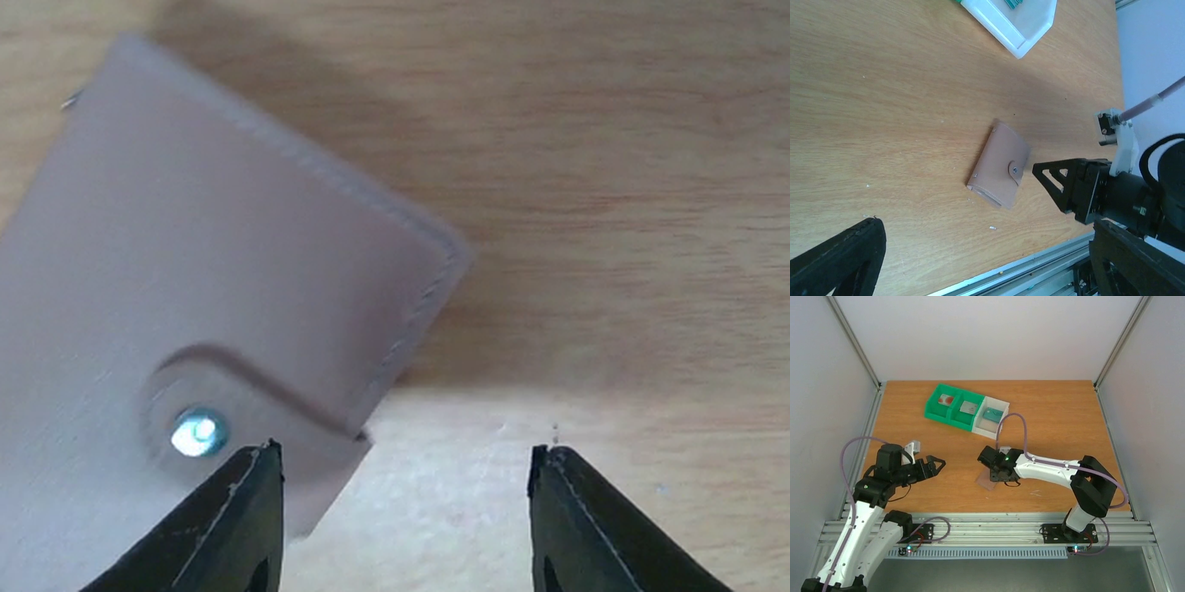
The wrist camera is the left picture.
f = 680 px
The card holder @ [184, 337] is the target. How far do I shift sideways and vertically to align?
4.0 cm left / 0.5 cm up
What advance is still needed to bring the fingertips level with the card holder @ [184, 337]?
around 2.9 cm
